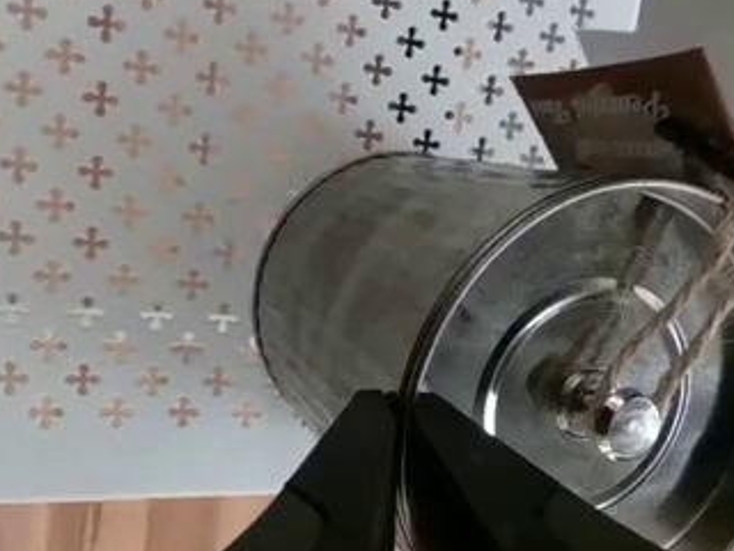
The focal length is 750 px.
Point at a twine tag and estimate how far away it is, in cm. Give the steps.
Position in the image: (631, 115)
Edges: (623, 64), (640, 176)
Apparent span = sqrt((640 - 623)^2 + (176 - 64)^2) = 113 px
Actual span ≈ 1.9 cm
Distance = focal length * actual span / apparent span = 750 * 1.9 / 113 = 12.6 cm
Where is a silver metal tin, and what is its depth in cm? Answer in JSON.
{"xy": [443, 267], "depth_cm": 12.0}
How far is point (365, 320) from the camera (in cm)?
13.1
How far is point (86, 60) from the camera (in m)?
0.157
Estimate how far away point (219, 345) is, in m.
0.179
